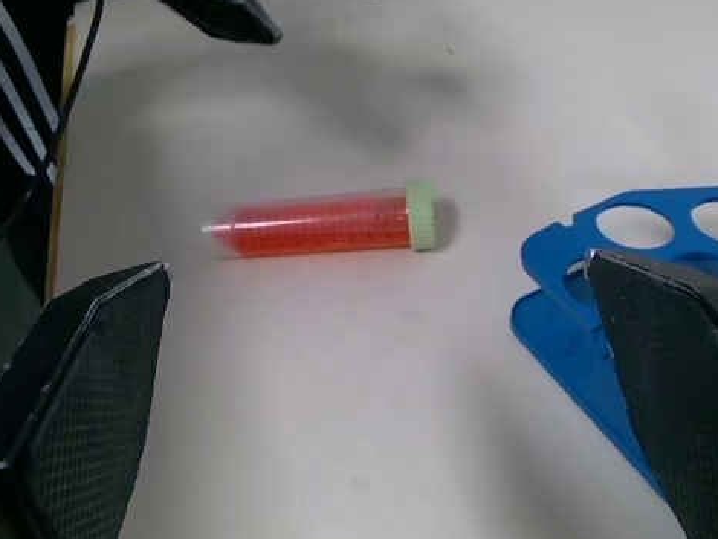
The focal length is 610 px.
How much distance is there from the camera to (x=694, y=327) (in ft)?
0.25

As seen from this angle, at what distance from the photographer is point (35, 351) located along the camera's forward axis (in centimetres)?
6.4

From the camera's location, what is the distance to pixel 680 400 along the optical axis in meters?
0.08

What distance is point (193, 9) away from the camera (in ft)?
0.81

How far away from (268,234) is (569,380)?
15.0 centimetres

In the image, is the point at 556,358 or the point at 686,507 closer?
the point at 686,507

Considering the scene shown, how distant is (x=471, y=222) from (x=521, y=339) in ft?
0.26

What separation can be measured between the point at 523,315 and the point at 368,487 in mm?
97

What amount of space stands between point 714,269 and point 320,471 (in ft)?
0.55

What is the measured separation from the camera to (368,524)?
219 millimetres

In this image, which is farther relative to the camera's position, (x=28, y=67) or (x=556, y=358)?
(x=28, y=67)

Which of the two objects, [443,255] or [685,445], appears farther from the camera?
[443,255]

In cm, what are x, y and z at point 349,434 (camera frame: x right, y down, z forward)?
(-0.4, 6.5, 24.4)

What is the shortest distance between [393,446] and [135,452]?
0.17 meters

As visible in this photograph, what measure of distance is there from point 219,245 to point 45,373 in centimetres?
27.0

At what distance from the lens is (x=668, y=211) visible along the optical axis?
247mm

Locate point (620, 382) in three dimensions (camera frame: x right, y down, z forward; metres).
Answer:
(0.040, 0.017, 0.096)

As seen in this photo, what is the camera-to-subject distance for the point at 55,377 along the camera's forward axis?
0.06 m

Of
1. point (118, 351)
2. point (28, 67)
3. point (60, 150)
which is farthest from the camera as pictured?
point (28, 67)

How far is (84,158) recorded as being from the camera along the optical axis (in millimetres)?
406

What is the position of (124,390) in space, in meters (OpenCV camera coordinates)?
(-0.030, 0.016, 0.077)

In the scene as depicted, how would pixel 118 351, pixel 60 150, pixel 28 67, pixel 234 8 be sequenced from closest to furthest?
pixel 118 351, pixel 234 8, pixel 60 150, pixel 28 67

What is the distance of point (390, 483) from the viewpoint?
0.751 feet
